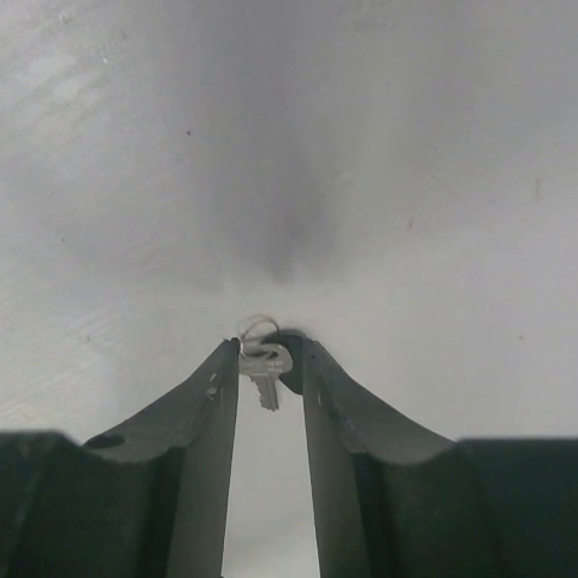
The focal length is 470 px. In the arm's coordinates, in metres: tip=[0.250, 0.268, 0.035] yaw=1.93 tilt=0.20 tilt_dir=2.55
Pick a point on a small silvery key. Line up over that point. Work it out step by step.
Small silvery key: pixel (265, 361)
Where the gripper would land: (257, 293)
Gap right in the picture ≈ 0.002 m
Gap up in the picture ≈ -0.036 m
Picture right, in the arm's axes = (cos(yaw), sin(yaw)) = (cos(1.93), sin(1.93)) = (-0.352, 0.936)
Picture up, in the arm's axes = (-sin(yaw), cos(yaw)) = (-0.936, -0.352)
Move = gap right × picture right + gap up × picture up = 0.002 × (-0.352, 0.936) + (-0.036) × (-0.936, -0.352) = (0.033, 0.015) m
New position = tip + move = (0.250, 0.268) + (0.033, 0.015) = (0.283, 0.283) m
Distance to move = √(0.033² + 0.015²) = 0.036 m
Lined up before moving (within 0.02 m)? 0.036 ≥ 0.02, so no
